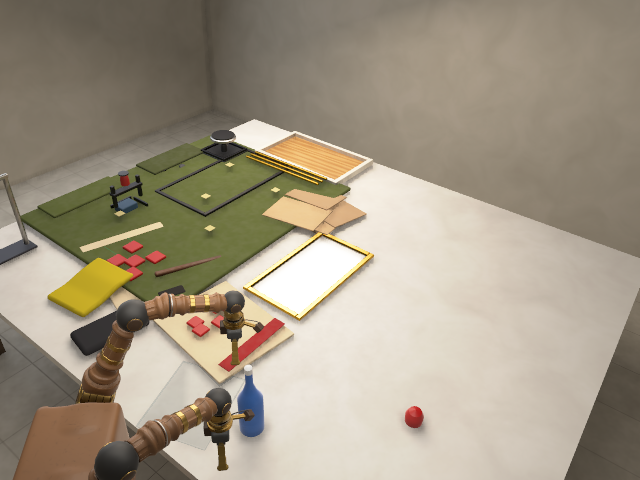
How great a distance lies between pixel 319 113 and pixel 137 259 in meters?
3.38

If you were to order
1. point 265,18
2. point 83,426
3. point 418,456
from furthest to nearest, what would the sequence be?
point 265,18, point 418,456, point 83,426

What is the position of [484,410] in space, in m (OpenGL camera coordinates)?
(0.724, -0.751, -2.356)

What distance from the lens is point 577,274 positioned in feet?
10.44

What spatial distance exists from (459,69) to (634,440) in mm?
3169

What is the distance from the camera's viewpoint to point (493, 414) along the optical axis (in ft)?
7.68

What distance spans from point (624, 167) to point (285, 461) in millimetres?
3642

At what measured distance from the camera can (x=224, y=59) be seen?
6399 mm

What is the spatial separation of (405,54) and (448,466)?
3.87 meters

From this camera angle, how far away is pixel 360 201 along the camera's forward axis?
3.76 metres

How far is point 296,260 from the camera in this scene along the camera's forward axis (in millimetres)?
3174

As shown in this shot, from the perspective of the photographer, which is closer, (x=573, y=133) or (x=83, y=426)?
(x=83, y=426)

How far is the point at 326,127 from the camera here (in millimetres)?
5920

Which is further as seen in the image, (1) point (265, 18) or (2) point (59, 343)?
(1) point (265, 18)

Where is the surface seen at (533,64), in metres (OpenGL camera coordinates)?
(1.726, 1.419, -4.325)

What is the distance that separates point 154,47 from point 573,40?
164.97 inches

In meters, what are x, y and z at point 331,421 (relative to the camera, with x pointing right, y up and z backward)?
(0.049, -0.772, -2.276)

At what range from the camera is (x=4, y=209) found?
481.8cm

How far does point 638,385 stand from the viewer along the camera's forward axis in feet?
11.37

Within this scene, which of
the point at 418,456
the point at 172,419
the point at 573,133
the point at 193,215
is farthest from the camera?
the point at 573,133

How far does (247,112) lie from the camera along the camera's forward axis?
656.8 centimetres

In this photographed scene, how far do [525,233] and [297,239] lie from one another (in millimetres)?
1502

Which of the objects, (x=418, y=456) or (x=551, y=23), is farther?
(x=551, y=23)
